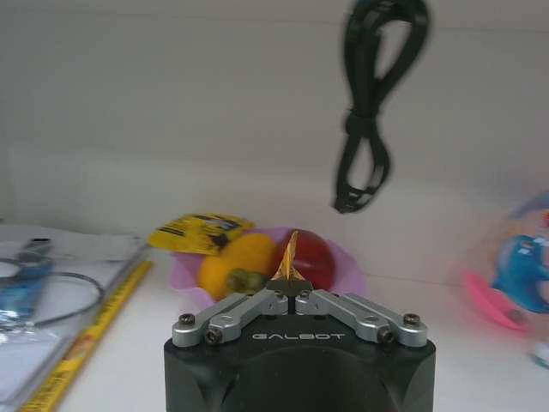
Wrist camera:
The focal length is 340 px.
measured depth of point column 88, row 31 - 17.6 inches.
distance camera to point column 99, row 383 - 10.6 inches.
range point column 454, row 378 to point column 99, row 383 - 12.1 inches.
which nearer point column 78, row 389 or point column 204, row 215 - Point column 78, row 389.
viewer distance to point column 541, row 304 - 13.1 inches.
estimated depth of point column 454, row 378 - 11.9 inches.
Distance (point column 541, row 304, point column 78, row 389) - 17.0 inches.
